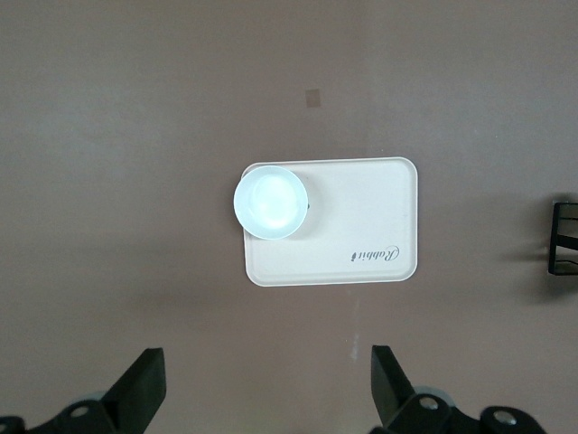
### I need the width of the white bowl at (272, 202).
119 mm or so.

